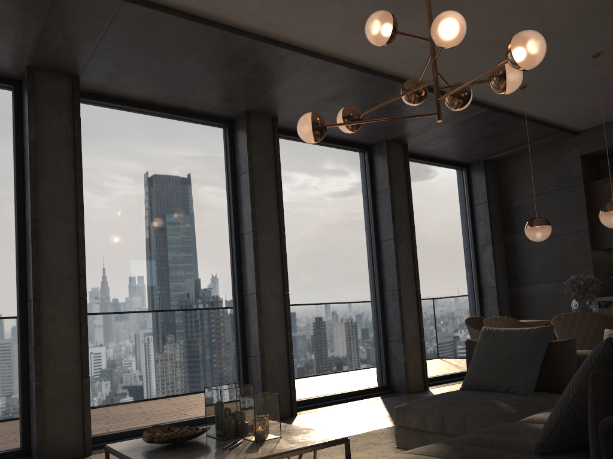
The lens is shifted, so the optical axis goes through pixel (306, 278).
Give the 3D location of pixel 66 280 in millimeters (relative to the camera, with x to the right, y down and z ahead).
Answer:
(-1859, 16, 4089)

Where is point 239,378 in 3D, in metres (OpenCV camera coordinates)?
(-0.66, 0.98, 5.16)

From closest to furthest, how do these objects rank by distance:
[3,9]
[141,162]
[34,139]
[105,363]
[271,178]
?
[3,9] < [34,139] < [105,363] < [141,162] < [271,178]

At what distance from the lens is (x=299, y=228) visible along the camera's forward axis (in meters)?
5.79

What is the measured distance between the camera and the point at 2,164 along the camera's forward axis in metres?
4.16

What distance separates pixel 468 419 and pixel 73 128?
12.0ft

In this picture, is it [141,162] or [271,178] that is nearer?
[141,162]

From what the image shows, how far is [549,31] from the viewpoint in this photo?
4.19 m

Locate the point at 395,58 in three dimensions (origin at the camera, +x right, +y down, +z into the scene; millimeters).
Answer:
(749, -1848, 4453)

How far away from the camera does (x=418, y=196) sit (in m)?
6.99

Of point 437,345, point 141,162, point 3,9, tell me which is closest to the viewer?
point 3,9

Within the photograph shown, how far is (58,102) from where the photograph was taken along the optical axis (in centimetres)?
420

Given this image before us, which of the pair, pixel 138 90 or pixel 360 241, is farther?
pixel 360 241

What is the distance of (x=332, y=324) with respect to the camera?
5.92 meters

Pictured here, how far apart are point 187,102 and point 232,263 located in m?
1.57

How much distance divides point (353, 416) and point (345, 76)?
3058 millimetres

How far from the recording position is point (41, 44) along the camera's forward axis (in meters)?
3.78

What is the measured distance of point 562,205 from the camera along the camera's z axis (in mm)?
6860

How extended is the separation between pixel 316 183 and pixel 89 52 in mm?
2769

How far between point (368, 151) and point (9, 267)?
414 cm

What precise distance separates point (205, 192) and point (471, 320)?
3045mm

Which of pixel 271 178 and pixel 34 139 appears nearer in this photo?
pixel 34 139

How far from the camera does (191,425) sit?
479 cm
